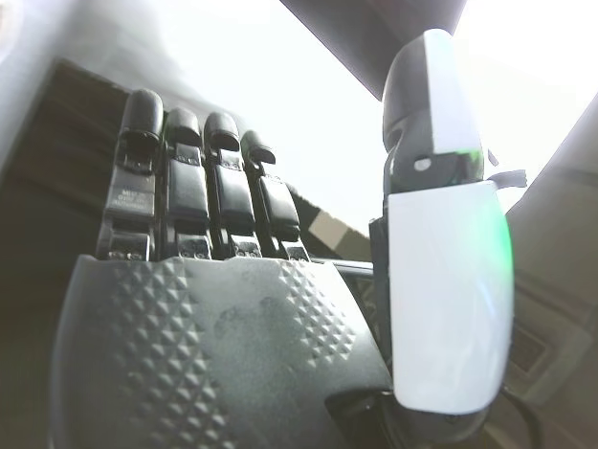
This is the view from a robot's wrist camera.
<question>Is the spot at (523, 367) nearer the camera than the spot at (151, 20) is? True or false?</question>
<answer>false</answer>
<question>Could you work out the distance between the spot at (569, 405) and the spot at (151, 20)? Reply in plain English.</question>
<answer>Estimated: 2.168 meters.</answer>
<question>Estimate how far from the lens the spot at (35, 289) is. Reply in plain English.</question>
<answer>Around 0.458 meters.</answer>
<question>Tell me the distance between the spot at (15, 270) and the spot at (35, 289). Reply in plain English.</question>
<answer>About 0.037 meters, straight-line.</answer>
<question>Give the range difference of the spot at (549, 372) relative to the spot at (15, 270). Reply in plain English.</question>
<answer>1.044 meters, approximately.</answer>
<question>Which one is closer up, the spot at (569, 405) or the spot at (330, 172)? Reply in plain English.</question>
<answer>The spot at (330, 172) is in front.</answer>
